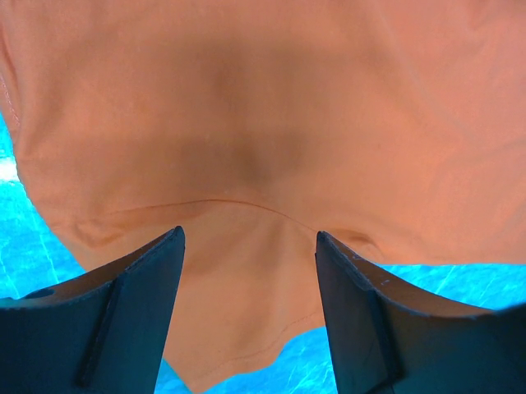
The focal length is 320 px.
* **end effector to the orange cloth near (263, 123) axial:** 0.081 m
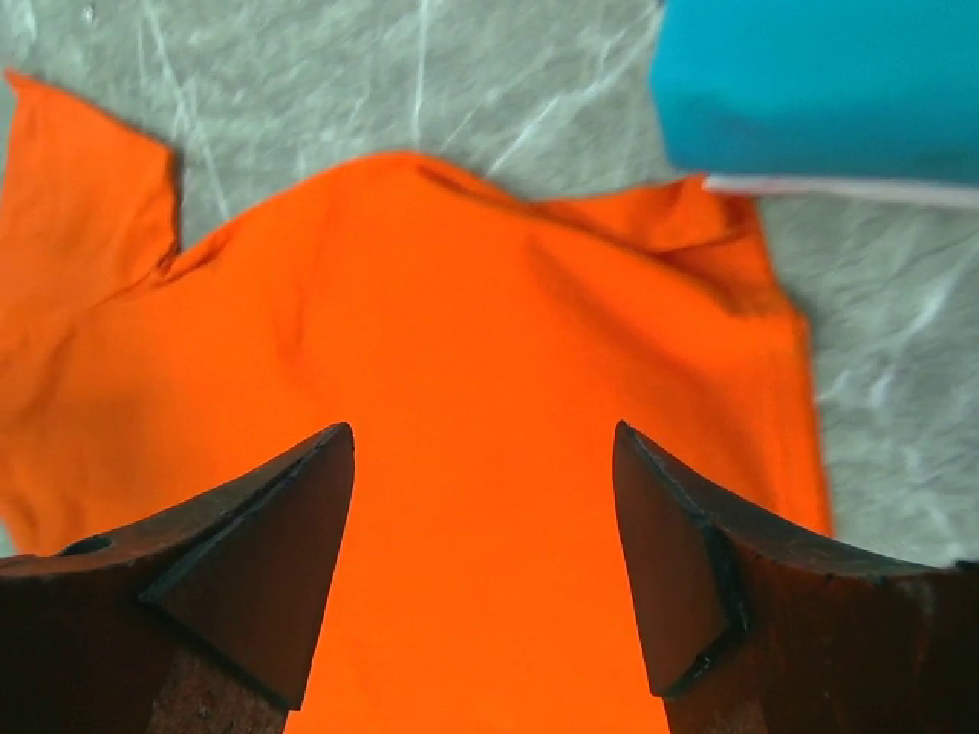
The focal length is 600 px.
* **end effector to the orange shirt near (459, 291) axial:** 0.153 m
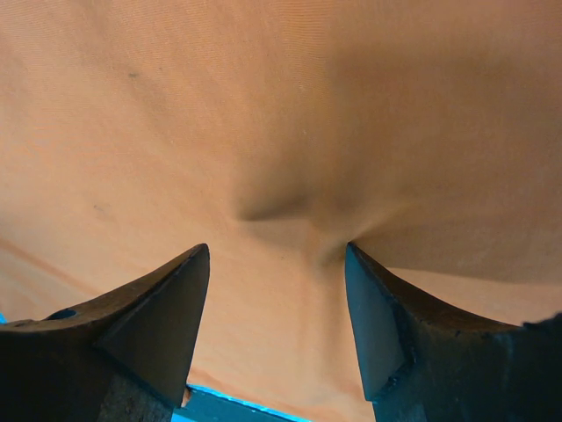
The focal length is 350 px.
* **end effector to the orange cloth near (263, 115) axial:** 0.020 m
